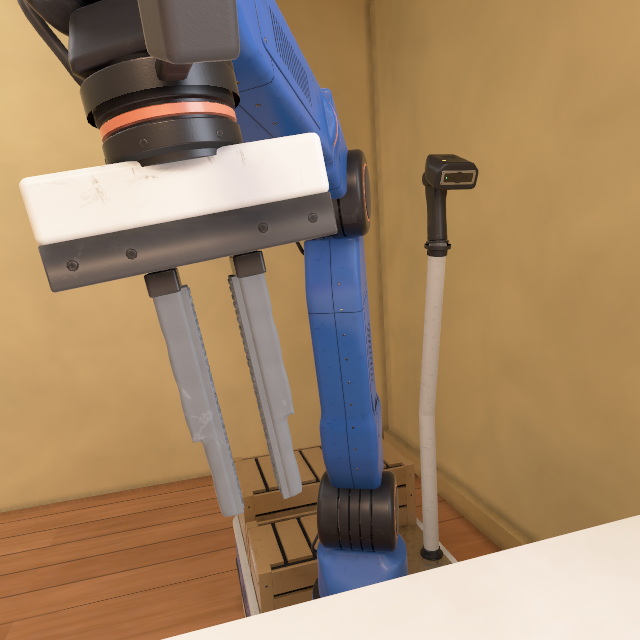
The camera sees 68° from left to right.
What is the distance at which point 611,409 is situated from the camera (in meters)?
1.24

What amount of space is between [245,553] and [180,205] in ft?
4.35

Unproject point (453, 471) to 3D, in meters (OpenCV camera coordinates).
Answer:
(0.574, 0.651, 2.050)

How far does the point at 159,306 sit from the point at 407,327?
218.4cm

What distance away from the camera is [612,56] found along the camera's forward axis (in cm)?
114.3

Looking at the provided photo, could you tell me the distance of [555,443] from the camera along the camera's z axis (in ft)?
4.75

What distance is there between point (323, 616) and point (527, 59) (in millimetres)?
1548

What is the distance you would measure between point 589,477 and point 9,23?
2.74m

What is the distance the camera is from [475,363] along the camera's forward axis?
1815 mm

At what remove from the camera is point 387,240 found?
8.123ft

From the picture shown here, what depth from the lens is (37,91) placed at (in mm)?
2057

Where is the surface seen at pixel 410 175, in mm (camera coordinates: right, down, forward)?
(412, -657, 2170)

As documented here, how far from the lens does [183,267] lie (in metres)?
2.30

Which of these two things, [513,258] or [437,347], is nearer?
[437,347]

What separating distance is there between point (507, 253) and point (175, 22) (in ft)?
5.22

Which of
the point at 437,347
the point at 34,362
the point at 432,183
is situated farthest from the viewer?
the point at 34,362

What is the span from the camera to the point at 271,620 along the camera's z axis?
0.44 metres

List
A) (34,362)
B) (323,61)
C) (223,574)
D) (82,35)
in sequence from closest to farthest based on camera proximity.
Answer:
(82,35)
(223,574)
(34,362)
(323,61)

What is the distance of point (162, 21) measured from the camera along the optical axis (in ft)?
0.45

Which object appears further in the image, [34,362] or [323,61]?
[323,61]

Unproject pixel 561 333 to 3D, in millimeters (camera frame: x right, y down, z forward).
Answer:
(700, 39, 1382)

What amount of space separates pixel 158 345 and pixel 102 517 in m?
0.79

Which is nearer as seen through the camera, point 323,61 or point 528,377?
point 528,377
